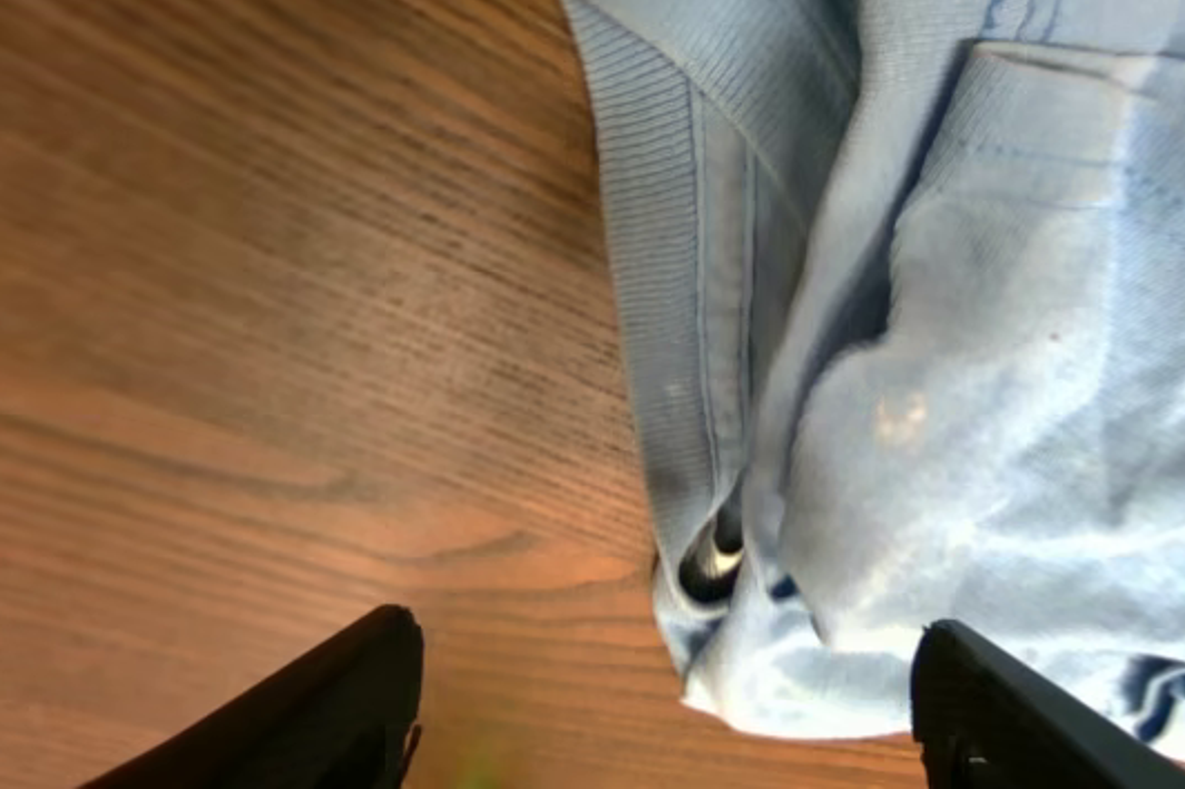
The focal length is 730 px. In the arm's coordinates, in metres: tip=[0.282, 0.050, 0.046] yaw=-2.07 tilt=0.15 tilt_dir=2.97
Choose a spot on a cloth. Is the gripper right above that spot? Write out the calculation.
Cloth: at (994, 208)
Where the gripper would land: (654, 390)
Error right in the picture ≈ 0.049 m
Error up in the picture ≈ 0.045 m
Picture right, in the arm's axes = (cos(yaw), sin(yaw)) = (cos(-2.07), sin(-2.07)) = (-0.479, -0.878)
Picture up, in the arm's axes = (-sin(yaw), cos(yaw)) = (0.878, -0.479)
Move = error right × picture right + error up × picture up = 0.049 × (-0.479, -0.878) + 0.045 × (0.878, -0.479) = (0.016, -0.065) m
New position = tip + move = (0.282, 0.050) + (0.016, -0.065) = (0.298, -0.015) m
Length of the move = √(0.016² + (-0.065)²) = 0.067 m
Lined up (within 0.02 m)? 0.067 ≥ 0.02, so no
